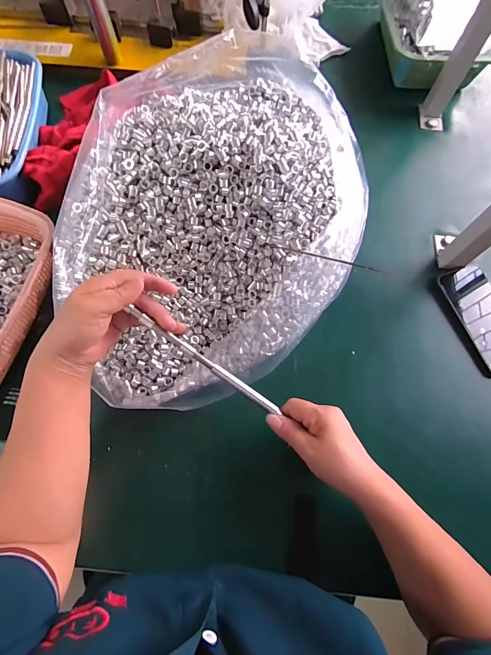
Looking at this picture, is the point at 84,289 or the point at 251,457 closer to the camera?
the point at 84,289

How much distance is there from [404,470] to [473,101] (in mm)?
677

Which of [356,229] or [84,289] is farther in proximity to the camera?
[356,229]

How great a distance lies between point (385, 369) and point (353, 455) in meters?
0.157

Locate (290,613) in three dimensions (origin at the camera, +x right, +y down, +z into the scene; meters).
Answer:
(0.037, 0.234, 0.279)

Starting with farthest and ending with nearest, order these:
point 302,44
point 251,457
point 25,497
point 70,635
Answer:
1. point 302,44
2. point 251,457
3. point 25,497
4. point 70,635

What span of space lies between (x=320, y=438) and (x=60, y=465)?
0.266m

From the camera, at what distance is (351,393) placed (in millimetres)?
464

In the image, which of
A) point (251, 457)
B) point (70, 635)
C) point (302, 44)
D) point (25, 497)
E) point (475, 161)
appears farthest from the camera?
point (302, 44)

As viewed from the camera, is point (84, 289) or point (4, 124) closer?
point (84, 289)

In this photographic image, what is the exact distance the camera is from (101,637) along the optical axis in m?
0.241

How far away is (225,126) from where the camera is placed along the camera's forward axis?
0.434 metres

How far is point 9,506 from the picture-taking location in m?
0.324

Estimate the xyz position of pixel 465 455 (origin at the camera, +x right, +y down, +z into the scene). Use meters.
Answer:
(0.298, 0.173, 0.464)

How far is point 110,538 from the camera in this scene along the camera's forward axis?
387mm

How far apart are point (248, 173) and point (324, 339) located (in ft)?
0.799

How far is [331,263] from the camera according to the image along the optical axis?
0.438 m

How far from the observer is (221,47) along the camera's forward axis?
1.499 feet

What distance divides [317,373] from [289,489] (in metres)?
0.152

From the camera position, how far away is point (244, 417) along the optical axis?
1.451 ft

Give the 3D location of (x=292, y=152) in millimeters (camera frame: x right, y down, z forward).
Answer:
(60, -223, 435)

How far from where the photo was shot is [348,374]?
18.55 inches

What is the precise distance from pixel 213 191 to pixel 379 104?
433 millimetres
